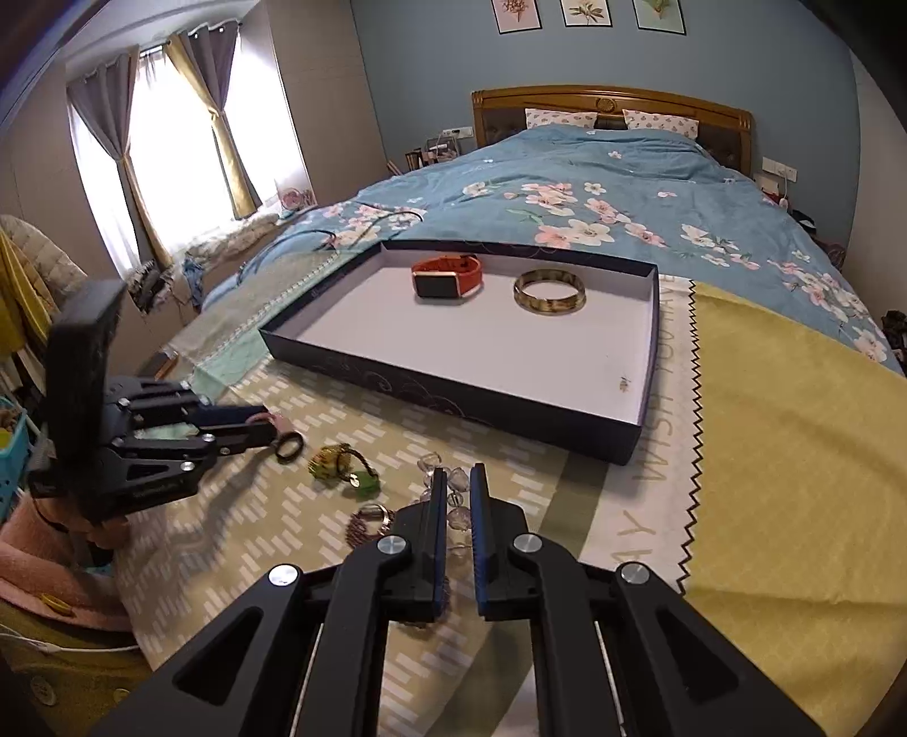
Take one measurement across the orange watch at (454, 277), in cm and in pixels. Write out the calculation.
Real span ≈ 6.2 cm
Endpoints: (412, 277), (482, 277)
Apparent span = 482 - 412 = 70 px
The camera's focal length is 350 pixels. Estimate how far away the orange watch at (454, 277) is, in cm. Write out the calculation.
Distance from the camera = focal length × real span / apparent span = 350 × 6.2 / 70 = 31.0 cm
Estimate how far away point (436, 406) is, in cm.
20.8
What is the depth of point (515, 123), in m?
1.710
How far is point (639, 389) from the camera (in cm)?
19.5
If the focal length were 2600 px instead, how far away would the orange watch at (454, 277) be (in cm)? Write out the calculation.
Distance from the camera = focal length × real span / apparent span = 2600 × 6.2 / 70 = 230.3 cm
